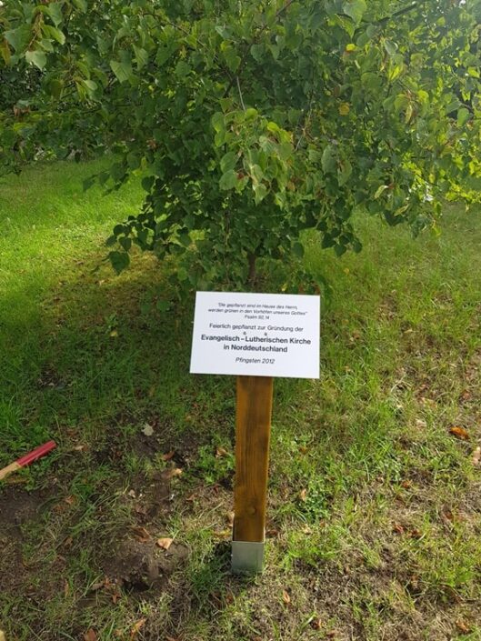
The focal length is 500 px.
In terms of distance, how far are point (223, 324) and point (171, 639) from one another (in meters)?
1.14

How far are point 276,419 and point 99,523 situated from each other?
99 cm

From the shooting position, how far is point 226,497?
7.30ft

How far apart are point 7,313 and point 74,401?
106 cm

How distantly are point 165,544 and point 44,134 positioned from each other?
5.83 ft

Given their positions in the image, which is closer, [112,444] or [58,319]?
[112,444]

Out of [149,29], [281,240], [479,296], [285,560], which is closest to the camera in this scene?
[149,29]

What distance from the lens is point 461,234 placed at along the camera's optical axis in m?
4.56

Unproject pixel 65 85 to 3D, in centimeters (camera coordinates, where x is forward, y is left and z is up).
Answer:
(156, 55, 74)

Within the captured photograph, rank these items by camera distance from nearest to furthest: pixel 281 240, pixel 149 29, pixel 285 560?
pixel 149 29, pixel 285 560, pixel 281 240

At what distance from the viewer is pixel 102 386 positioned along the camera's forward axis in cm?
272

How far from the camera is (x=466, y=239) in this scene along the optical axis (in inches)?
175

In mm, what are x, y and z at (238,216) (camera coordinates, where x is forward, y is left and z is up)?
(2176, 8, 452)

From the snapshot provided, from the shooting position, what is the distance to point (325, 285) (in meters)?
2.66

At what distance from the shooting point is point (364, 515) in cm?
215

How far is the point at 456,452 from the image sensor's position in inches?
95.3

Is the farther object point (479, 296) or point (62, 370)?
point (479, 296)

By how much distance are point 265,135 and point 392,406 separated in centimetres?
177

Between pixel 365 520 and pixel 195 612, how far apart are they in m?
0.79

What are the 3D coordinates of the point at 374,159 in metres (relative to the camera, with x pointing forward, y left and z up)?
(2.06, -0.55, 0.66)

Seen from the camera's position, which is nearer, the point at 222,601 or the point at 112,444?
the point at 222,601

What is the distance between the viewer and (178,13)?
71.2 inches

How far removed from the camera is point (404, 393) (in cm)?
277
